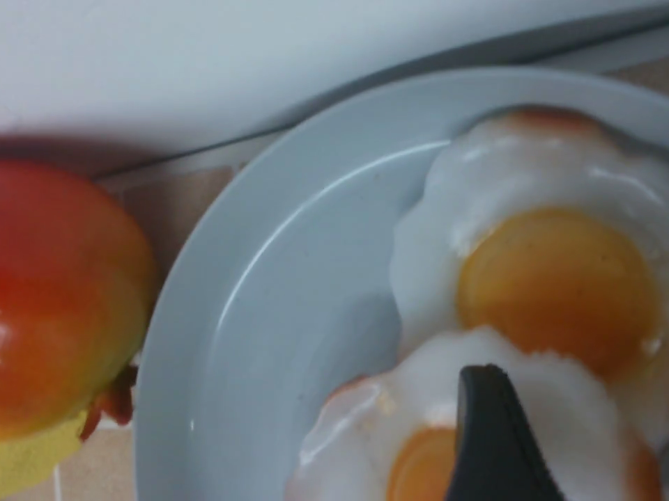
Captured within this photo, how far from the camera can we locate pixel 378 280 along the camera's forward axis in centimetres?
16.4

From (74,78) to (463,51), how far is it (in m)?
0.084

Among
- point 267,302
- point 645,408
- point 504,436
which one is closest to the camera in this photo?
point 504,436

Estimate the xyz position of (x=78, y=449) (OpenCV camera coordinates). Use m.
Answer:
(-0.094, 0.073, 0.234)

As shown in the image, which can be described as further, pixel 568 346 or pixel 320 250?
pixel 320 250

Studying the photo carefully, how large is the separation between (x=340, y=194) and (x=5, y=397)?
0.327 feet

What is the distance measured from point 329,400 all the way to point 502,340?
46mm

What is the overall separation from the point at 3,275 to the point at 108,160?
0.052 meters

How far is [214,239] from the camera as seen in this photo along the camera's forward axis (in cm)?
17.7

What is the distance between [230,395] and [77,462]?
0.282 ft

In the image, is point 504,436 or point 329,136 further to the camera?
point 329,136

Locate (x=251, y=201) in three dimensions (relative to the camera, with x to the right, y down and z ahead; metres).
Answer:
(-0.023, -0.013, 0.172)

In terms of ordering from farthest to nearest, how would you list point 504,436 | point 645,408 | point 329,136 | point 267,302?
1. point 267,302
2. point 329,136
3. point 645,408
4. point 504,436

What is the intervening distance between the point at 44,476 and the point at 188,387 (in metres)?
0.078

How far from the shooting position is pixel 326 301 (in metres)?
0.174

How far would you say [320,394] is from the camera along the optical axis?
177 mm

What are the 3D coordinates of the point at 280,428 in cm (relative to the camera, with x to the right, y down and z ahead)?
(-1.6, 5.2, 18.4)

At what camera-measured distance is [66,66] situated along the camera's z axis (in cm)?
13.1

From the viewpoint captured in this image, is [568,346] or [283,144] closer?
[568,346]

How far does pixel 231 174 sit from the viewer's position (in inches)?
7.28

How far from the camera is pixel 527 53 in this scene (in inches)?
5.66

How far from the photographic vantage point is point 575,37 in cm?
13.8

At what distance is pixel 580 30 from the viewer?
13.4 cm
